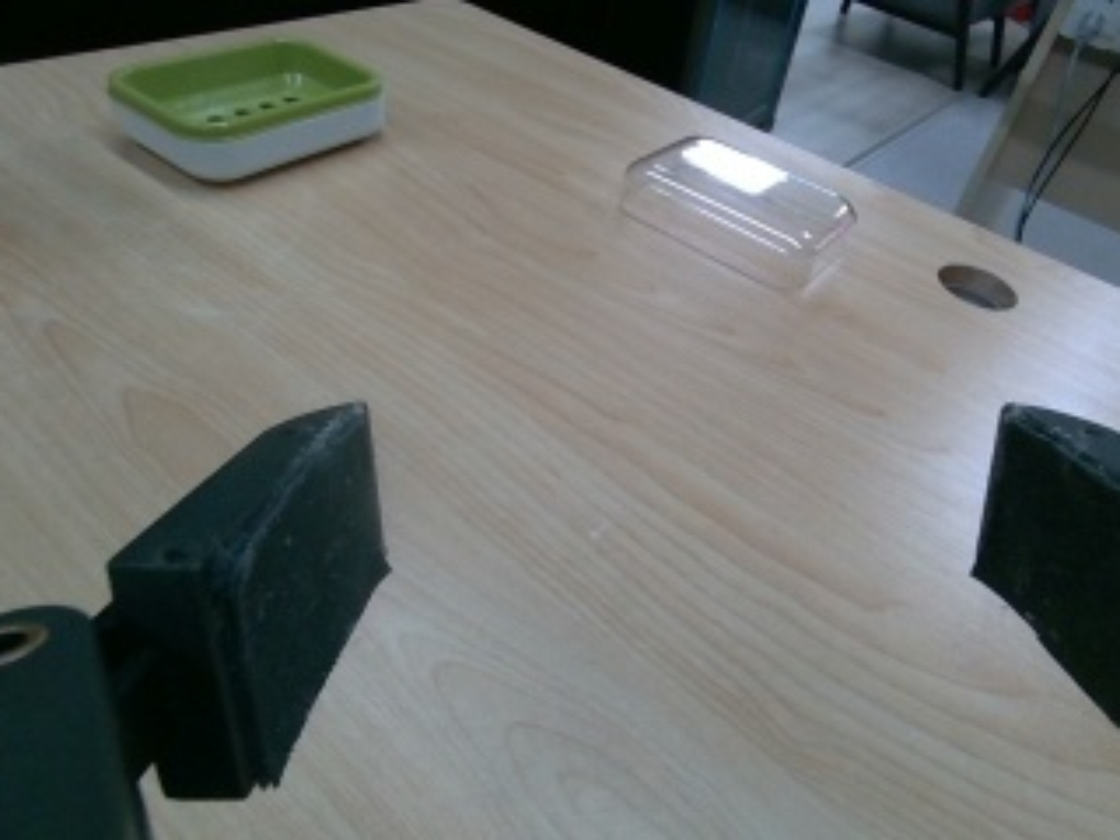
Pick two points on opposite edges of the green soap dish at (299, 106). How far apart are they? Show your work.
Actual span ≈ 13.7 cm
Opposite edges: (127, 132), (378, 85)
Span in pixels = sqrt((378 - 127)^2 + (132 - 85)^2) = 255 px
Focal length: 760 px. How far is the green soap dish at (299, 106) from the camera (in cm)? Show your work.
Depth = focal length * actual span / span in pixels = 760 * 13.7 / 255 = 40.8 cm
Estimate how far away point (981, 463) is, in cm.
35.3
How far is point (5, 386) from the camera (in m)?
0.287
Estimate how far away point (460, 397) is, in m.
0.324
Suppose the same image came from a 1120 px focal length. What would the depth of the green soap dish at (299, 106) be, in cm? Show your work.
Depth = focal length * actual span / span in pixels = 1120 * 13.7 / 255 = 60.2 cm
